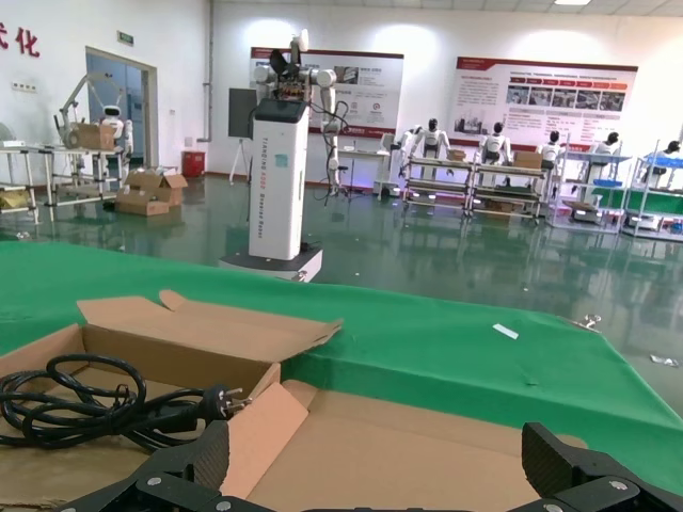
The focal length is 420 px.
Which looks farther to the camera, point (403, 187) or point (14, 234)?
point (403, 187)

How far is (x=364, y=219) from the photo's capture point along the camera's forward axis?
504.0 centimetres

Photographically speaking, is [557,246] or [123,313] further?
[557,246]

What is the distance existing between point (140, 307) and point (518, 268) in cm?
360.7

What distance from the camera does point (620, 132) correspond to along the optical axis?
572.0cm

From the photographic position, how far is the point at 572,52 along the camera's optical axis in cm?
567.1

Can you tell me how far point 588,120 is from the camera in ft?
19.05

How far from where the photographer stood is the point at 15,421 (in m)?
0.36

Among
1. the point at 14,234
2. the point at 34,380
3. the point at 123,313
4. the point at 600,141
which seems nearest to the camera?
the point at 34,380

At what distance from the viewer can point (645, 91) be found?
5.57m

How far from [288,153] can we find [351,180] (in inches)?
152.76

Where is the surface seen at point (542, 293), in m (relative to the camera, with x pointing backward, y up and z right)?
(-3.137, -0.267, 1.498)

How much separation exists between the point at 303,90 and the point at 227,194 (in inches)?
144.76

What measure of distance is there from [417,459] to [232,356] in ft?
0.70

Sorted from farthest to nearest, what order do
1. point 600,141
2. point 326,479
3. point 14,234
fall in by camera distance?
point 600,141
point 14,234
point 326,479

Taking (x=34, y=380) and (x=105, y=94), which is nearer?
(x=34, y=380)

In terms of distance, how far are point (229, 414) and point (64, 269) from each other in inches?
24.34

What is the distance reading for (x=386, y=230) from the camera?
15.157ft

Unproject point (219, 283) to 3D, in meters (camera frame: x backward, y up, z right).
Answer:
(-0.790, -0.047, -0.235)

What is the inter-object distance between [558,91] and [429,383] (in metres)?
6.54

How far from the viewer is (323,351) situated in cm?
54.9

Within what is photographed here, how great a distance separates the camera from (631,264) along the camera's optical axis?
409.6 cm

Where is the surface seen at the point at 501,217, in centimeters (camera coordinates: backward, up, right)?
(-571.2, 56.8, 215.2)
